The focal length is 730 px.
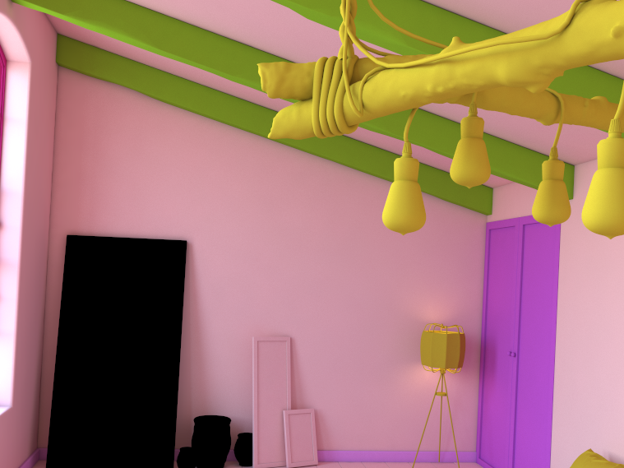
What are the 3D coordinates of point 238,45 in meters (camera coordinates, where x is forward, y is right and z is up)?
(5.66, -0.56, 1.44)

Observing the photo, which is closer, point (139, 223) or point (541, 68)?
point (541, 68)

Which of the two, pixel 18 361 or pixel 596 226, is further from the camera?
pixel 18 361

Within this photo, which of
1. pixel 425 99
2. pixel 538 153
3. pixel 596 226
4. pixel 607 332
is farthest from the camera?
pixel 538 153

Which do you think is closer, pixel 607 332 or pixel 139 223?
pixel 607 332

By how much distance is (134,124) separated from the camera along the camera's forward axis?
24.1 feet

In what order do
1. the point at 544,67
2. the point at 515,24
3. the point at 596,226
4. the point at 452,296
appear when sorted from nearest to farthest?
the point at 596,226
the point at 544,67
the point at 515,24
the point at 452,296

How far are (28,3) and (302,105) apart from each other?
4.40m

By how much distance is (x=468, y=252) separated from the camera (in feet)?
25.6

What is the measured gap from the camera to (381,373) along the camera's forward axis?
7.60 meters

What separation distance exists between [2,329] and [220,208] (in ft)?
7.78

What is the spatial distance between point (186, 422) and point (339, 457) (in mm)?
1620

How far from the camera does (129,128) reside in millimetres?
7348

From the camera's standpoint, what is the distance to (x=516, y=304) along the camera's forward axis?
6.93m

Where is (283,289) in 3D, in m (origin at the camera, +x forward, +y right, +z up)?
(7.49, -0.29, -0.57)

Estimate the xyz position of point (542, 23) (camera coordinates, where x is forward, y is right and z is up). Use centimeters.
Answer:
(137, 43, 39)

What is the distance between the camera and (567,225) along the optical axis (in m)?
6.06

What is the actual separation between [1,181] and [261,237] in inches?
98.5

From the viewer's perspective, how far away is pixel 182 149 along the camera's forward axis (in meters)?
7.41

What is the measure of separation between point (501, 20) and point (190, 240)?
14.1ft

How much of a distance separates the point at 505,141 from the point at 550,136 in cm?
49

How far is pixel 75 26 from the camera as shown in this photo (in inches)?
265

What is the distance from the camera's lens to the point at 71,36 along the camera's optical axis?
23.3 feet
